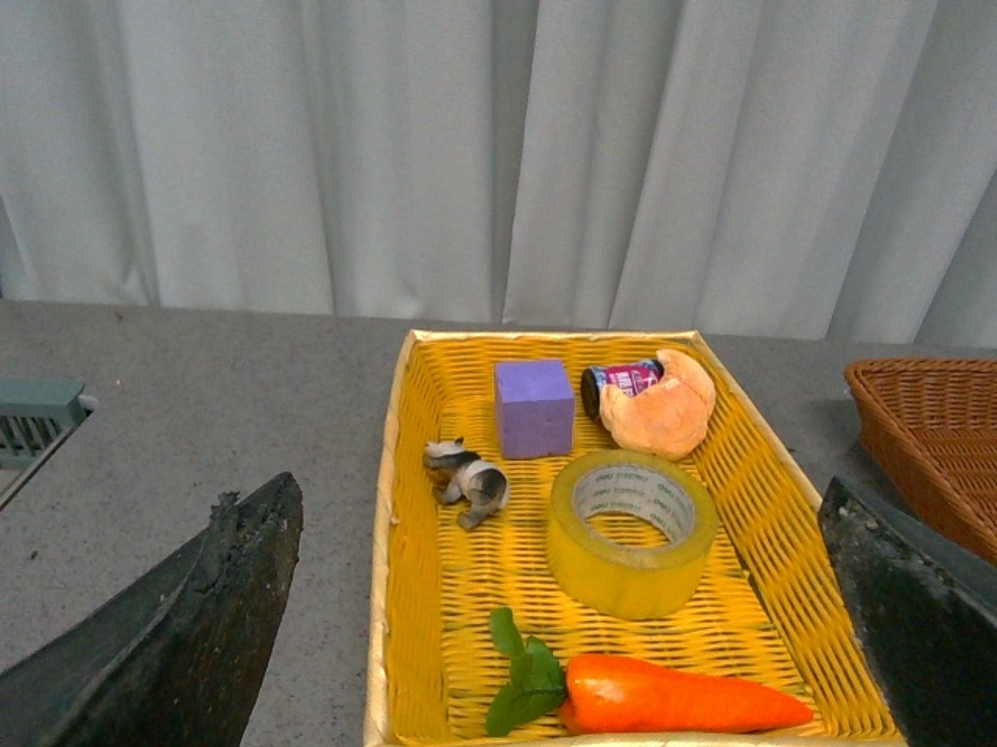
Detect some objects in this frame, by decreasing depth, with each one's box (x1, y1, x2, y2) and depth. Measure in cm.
1. brown wicker basket: [846, 358, 997, 565]; 57.6 cm
2. gray metal device: [0, 377, 87, 470]; 56.2 cm
3. orange crumpled object: [600, 349, 715, 459]; 49.6 cm
4. purple cube: [494, 359, 575, 459]; 48.3 cm
5. yellow bin: [365, 330, 904, 747]; 40.4 cm
6. yellow tape roll: [547, 450, 718, 619]; 37.6 cm
7. orange carrot: [559, 654, 813, 735]; 31.1 cm

